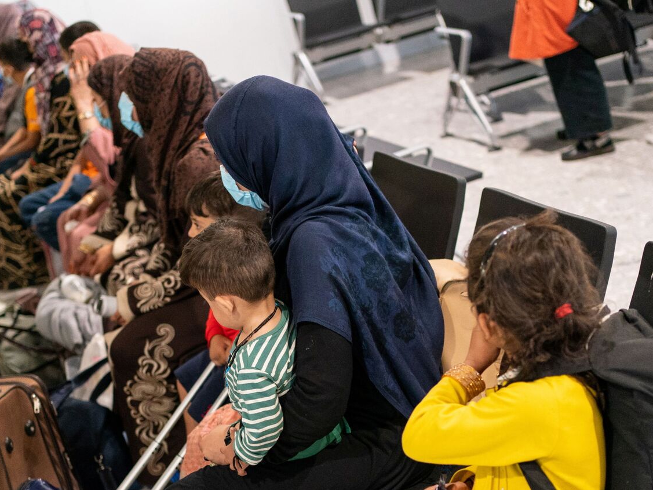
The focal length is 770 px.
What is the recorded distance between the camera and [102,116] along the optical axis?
3.27 meters

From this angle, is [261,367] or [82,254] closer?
[261,367]

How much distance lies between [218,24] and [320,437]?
527 centimetres

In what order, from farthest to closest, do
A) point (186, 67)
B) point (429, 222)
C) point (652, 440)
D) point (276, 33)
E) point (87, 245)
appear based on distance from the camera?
point (276, 33)
point (87, 245)
point (186, 67)
point (429, 222)
point (652, 440)

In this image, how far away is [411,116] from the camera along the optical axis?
5360mm

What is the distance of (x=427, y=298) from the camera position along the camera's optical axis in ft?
5.23

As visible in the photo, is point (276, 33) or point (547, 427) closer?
point (547, 427)

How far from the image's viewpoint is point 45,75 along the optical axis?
4156mm

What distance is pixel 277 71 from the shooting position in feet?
21.6

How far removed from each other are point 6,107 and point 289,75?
2693mm

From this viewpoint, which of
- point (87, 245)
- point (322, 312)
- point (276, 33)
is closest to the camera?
point (322, 312)

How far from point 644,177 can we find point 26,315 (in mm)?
2799

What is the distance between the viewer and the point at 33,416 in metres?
2.05

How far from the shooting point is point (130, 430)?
2.43 meters

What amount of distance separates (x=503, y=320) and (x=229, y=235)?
544mm

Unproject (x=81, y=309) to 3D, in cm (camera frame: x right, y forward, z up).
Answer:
(-89, 276, -23)

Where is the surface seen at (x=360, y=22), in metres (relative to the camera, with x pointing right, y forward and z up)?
(0.27, 6.42, 1.83)

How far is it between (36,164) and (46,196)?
0.31 meters

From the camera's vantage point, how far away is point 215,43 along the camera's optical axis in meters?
6.24

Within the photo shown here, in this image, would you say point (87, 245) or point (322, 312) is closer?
point (322, 312)

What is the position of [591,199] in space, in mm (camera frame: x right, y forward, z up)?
(1181, 3556, 202)

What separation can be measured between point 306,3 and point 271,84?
4.89 metres

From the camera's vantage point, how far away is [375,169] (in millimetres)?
2424
